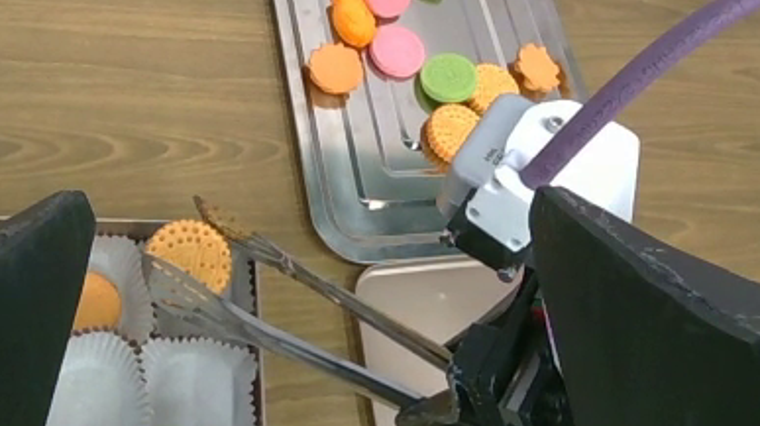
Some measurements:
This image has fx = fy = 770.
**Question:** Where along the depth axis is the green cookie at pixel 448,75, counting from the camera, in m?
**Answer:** 0.586 m, roughly.

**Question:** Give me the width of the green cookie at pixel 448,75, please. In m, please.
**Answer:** About 0.043 m, judging by the image.

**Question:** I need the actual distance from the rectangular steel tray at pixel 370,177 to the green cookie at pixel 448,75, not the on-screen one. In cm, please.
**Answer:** Estimated: 10.9 cm.

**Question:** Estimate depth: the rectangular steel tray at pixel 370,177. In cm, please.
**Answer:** That's 53.6 cm.

